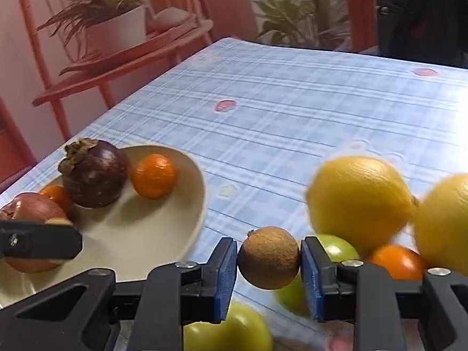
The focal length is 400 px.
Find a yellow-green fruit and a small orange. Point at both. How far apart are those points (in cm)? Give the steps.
Yellow-green fruit: at (461, 219), depth ≈ 17.9 cm
Small orange: at (155, 175), depth ≈ 31.1 cm
Offset across the image ≈ 18.6 cm
Depth offset = 31.1 − 17.9 = 13.2 cm
Distance = √(offset across the image² + depth offset²) = √(18.6² + 13.2²) = 22.8 cm
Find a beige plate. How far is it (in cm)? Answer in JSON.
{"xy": [134, 235], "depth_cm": 29.4}
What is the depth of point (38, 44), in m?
0.772
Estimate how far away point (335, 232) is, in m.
0.217
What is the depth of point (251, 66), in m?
0.523
